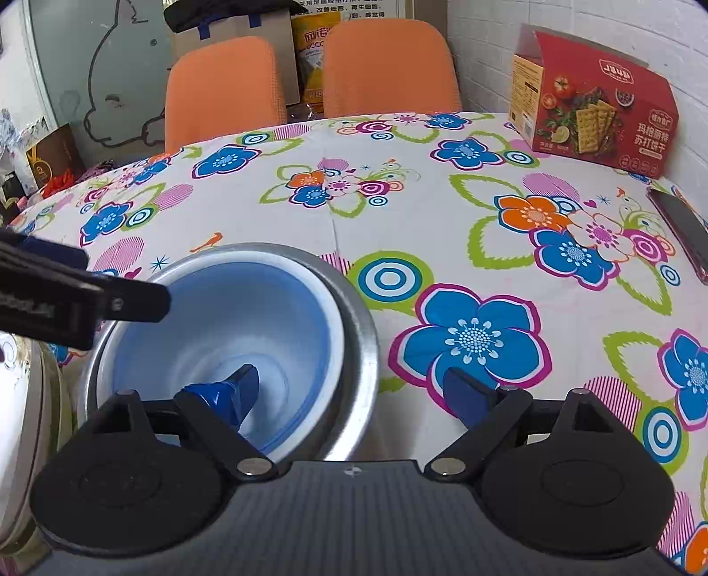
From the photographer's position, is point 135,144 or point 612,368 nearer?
point 612,368

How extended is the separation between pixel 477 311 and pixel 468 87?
43.62 inches

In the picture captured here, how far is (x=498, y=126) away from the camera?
0.394 meters

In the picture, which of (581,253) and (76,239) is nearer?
(581,253)

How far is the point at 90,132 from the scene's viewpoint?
1113 millimetres

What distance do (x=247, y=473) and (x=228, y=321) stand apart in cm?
12.4

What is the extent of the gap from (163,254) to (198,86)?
0.733 meters

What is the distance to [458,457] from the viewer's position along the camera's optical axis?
0.196 ft

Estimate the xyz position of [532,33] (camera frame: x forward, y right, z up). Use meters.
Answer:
(0.259, 0.212, 0.303)

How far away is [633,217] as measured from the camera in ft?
0.801

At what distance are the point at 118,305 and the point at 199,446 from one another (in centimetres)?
7.5

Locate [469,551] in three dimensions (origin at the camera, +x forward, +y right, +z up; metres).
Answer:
(0.035, 0.017, -0.038)

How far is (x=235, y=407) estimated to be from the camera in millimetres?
104

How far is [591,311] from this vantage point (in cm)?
17.7

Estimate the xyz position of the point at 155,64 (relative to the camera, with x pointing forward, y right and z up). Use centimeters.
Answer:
(98.1, -85.6, 97.2)

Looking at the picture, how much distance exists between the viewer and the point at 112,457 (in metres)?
0.047

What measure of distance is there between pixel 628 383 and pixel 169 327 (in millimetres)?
263

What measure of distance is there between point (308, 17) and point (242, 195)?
1078 mm

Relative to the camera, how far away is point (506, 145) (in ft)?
1.147

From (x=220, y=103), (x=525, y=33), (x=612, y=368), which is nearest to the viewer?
(x=612, y=368)

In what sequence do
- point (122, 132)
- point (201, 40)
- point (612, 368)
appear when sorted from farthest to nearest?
1. point (122, 132)
2. point (201, 40)
3. point (612, 368)

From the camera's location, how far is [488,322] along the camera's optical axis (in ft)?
0.593

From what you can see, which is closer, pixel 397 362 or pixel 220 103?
pixel 397 362
